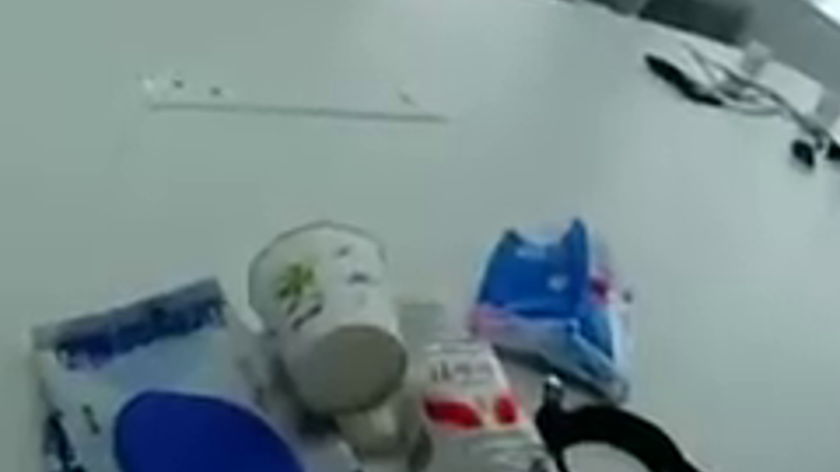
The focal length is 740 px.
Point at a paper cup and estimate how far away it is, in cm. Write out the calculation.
Position in the image: (323, 298)
Opposite edges: (275, 345), (390, 292)
Apparent size = sqrt((390 - 275)^2 + (345 - 292)^2) = 127 px
Actual size: about 5.8 cm
Depth = focal length * actual size / apparent size = 740 * 5.8 / 127 = 33.8 cm
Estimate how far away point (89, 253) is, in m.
0.39
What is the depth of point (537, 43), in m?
1.08
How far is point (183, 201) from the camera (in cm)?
46.2
